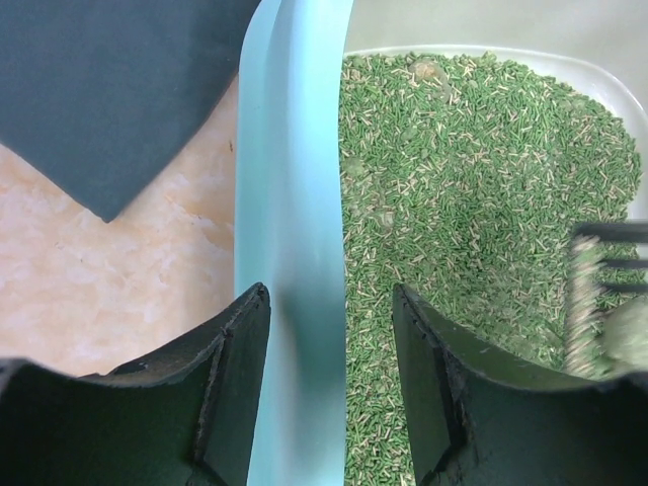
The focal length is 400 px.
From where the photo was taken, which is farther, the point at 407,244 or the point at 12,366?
the point at 407,244

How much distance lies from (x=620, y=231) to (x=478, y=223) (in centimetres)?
12.5

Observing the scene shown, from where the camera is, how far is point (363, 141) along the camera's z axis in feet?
0.92

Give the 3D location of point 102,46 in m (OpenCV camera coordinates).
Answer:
(-0.144, -0.126, 0.249)

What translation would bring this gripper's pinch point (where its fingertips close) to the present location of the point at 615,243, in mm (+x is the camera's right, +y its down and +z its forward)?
(119, -19, 15)

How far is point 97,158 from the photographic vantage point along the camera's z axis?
25.2cm

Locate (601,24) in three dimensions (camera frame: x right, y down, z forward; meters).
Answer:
(0.189, -0.152, 0.271)

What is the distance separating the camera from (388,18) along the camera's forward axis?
0.26 meters

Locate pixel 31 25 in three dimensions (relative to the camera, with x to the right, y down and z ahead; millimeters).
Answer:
(-189, -138, 249)

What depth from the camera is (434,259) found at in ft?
0.92

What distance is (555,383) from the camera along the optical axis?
0.06m

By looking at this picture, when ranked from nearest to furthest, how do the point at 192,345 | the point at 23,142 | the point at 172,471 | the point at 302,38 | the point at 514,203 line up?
1. the point at 172,471
2. the point at 192,345
3. the point at 302,38
4. the point at 23,142
5. the point at 514,203

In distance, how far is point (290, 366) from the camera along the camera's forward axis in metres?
0.12

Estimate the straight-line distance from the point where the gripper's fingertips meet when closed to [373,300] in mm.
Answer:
129

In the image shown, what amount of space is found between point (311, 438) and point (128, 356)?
0.20m

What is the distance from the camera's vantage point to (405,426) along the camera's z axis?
0.26 metres

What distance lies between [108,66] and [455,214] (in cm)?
25.2

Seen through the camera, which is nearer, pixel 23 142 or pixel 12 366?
pixel 12 366

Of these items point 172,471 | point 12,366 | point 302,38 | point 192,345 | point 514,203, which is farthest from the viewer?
point 514,203

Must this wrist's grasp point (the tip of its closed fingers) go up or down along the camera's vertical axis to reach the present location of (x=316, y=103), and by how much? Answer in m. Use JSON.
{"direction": "up", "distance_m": 0.060}

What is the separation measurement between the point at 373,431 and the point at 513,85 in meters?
0.27

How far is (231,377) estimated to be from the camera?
9.3cm

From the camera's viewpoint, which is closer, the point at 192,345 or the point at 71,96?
the point at 192,345

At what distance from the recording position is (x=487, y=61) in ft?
0.98

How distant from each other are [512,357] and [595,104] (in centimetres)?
32.5

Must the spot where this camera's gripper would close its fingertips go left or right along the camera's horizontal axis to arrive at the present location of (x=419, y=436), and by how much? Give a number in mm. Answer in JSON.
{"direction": "right", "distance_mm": 23}

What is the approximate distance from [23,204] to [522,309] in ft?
1.16
